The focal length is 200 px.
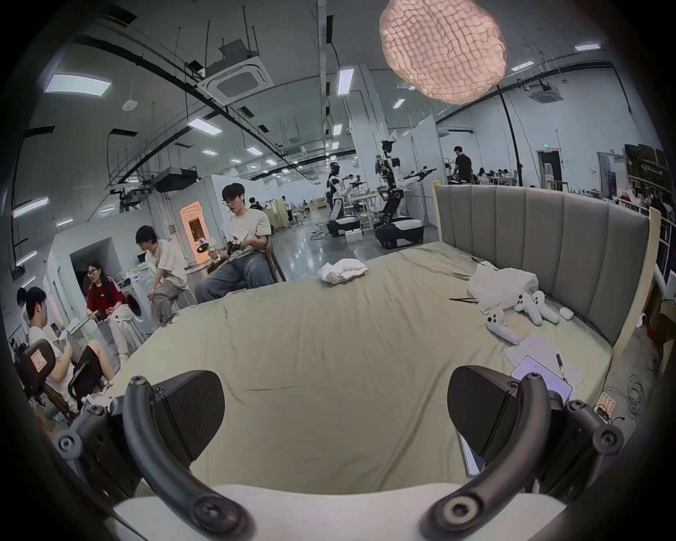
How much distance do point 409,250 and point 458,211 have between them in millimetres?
381

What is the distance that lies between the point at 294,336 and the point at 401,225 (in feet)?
7.727

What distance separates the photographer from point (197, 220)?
6171 millimetres

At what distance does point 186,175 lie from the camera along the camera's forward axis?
16.806ft

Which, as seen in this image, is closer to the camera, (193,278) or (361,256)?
(361,256)

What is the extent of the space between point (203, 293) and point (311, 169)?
6.858 metres

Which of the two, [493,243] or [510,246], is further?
[493,243]

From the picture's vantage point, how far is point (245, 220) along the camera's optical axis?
1.609 metres

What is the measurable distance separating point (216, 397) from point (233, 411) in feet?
1.614

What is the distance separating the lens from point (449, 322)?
536mm

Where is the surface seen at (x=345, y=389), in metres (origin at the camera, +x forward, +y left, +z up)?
(0.426, -0.016, -0.282)

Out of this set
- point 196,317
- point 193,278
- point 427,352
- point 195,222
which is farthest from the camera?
point 195,222

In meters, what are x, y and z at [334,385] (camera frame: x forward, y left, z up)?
(0.443, 0.010, -0.282)

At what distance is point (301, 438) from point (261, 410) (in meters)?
0.138

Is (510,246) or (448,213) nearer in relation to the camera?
(510,246)

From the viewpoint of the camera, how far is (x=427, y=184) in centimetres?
295.9

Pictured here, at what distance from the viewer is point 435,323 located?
1.808 ft

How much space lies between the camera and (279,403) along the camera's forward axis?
0.413 m

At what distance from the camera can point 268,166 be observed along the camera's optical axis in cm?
682.4

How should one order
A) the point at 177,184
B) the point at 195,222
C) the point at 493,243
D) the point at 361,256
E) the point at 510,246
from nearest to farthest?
the point at 510,246, the point at 493,243, the point at 361,256, the point at 177,184, the point at 195,222

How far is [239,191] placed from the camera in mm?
1521

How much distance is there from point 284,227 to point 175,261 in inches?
214.67

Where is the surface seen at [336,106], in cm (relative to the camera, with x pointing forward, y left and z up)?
(525.6, 7.5, 550.2)
